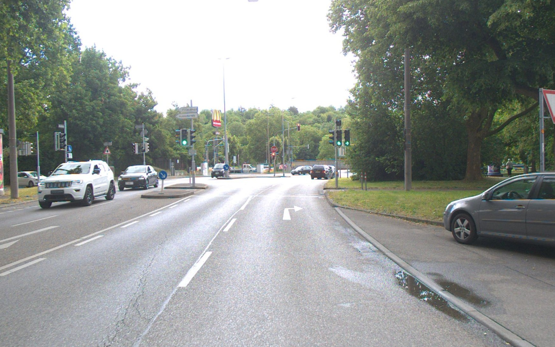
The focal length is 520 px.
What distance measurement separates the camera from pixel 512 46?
56.5ft

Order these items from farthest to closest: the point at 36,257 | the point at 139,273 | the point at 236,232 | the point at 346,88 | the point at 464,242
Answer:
the point at 346,88
the point at 236,232
the point at 464,242
the point at 36,257
the point at 139,273

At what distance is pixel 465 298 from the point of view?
248 inches

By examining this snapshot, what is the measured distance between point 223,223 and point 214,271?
631 cm

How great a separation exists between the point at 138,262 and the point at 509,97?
1549 centimetres

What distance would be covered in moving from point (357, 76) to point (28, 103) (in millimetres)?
22609

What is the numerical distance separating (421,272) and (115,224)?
924cm

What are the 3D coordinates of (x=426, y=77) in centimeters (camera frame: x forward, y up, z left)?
(2745, 489, -800)

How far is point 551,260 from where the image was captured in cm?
854

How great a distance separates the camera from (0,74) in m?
36.0

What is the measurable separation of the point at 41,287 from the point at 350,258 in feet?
16.6

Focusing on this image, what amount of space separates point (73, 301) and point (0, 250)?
478cm

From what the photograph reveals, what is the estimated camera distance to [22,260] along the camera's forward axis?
9.00m

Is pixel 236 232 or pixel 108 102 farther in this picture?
pixel 108 102

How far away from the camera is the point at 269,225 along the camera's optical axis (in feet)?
46.2

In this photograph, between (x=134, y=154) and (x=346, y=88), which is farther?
(x=134, y=154)

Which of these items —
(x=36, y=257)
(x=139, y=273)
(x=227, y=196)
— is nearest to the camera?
(x=139, y=273)

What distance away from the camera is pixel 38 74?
3882 centimetres

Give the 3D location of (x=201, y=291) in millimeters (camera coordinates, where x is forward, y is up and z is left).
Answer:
(6788, -1479, 989)

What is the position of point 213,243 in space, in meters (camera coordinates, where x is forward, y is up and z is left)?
(10.76, -1.39, 1.33)

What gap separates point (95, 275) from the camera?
7.57m

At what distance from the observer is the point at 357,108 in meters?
39.2

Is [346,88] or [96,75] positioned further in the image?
[96,75]
